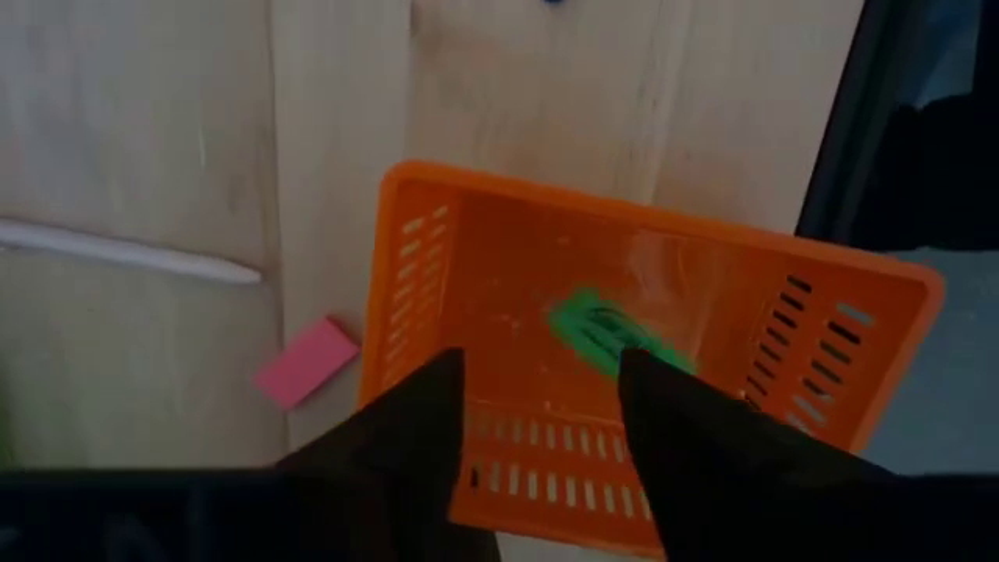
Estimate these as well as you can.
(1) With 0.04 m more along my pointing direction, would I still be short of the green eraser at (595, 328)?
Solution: Yep.
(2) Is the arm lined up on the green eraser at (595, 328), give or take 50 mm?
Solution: Yep.
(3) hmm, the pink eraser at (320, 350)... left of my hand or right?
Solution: left
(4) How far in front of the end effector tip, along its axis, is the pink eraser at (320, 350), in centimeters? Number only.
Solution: 9.4
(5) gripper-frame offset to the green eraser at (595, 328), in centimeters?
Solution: right: 2.5, down: 2.7, forward: 8.1
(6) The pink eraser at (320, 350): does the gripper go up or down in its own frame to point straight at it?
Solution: down
